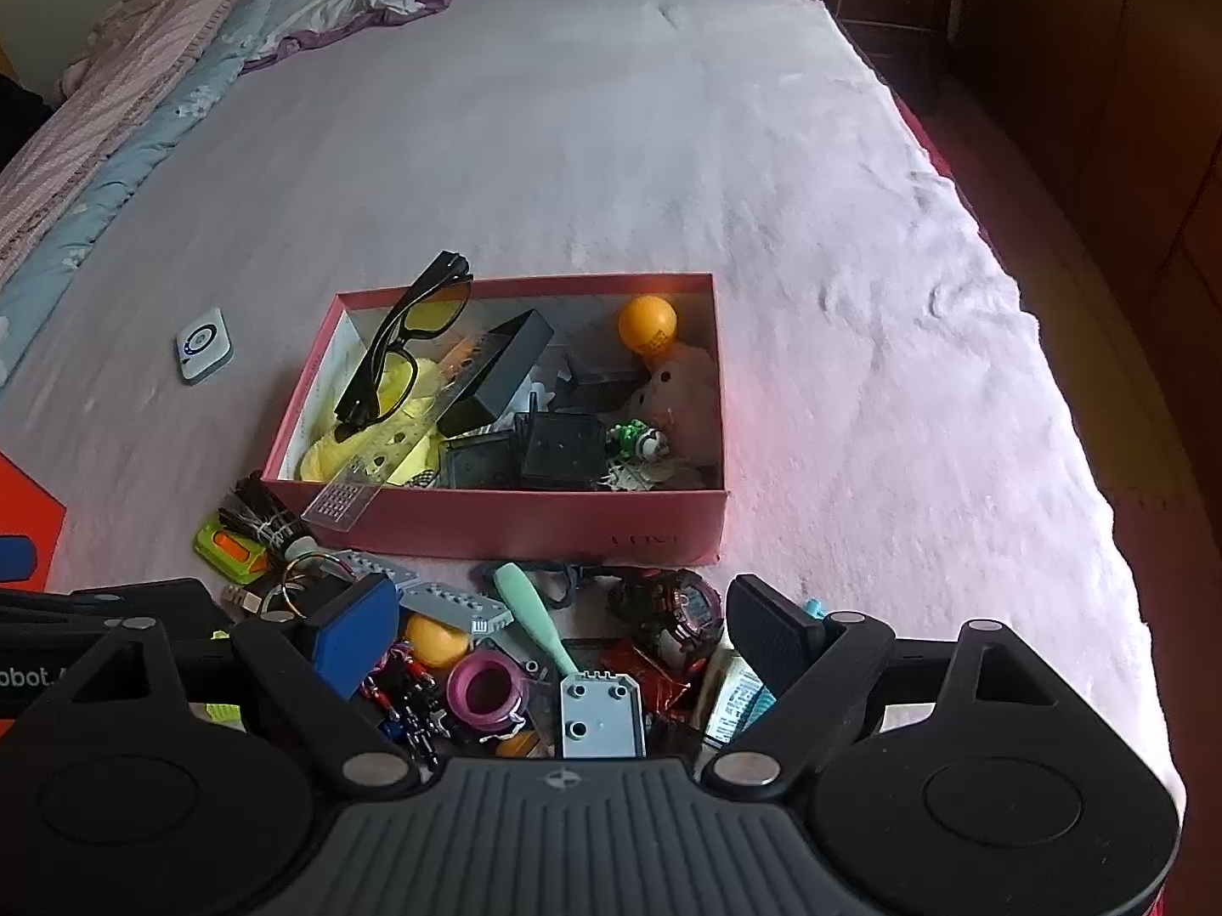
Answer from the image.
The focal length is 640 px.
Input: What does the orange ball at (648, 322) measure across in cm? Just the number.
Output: 3.9
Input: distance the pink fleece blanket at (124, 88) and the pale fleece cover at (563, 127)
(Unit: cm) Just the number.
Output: 101.0
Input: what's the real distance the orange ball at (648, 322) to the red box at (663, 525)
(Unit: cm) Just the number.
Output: 13.8
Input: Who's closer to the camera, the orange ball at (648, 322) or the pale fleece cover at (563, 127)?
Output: orange ball
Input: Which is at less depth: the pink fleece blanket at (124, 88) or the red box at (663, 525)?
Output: red box
